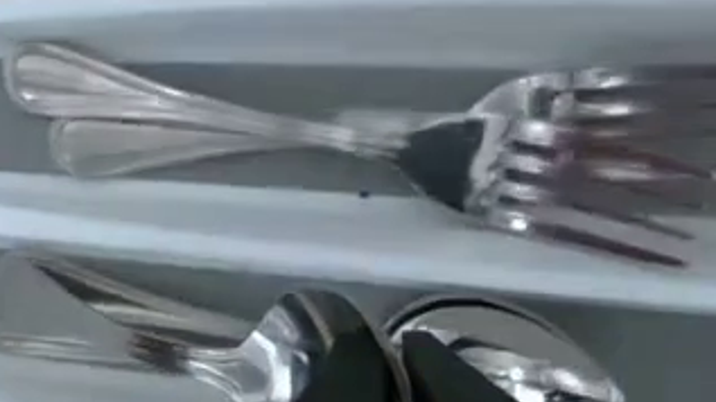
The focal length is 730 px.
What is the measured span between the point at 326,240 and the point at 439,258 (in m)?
0.029

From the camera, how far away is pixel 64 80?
21.0cm

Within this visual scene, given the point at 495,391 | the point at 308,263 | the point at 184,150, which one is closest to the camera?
the point at 495,391

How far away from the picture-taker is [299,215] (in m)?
0.197

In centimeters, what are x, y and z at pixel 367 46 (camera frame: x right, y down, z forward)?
(0.2, -3.9, 18.9)

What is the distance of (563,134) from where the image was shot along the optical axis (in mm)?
182

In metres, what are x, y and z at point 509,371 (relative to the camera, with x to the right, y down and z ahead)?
(0.035, 0.040, 0.174)

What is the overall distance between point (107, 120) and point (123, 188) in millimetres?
20

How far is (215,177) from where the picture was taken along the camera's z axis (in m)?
0.204

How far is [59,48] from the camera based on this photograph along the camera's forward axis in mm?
208

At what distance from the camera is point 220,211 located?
200 mm

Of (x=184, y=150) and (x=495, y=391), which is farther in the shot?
(x=184, y=150)

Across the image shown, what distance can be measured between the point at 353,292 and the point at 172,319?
0.176ft

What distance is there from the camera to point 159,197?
0.208m

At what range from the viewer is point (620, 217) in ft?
0.597

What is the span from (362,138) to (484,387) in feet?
0.375

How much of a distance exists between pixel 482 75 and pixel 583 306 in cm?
6.3

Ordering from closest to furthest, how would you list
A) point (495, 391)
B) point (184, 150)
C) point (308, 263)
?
point (495, 391), point (308, 263), point (184, 150)

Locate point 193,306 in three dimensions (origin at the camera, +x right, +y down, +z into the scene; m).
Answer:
(-0.047, 0.030, 0.204)

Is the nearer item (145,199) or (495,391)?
(495,391)

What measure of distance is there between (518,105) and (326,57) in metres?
0.051

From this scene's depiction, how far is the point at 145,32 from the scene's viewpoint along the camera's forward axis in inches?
7.77

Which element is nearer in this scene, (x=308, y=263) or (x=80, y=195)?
(x=308, y=263)
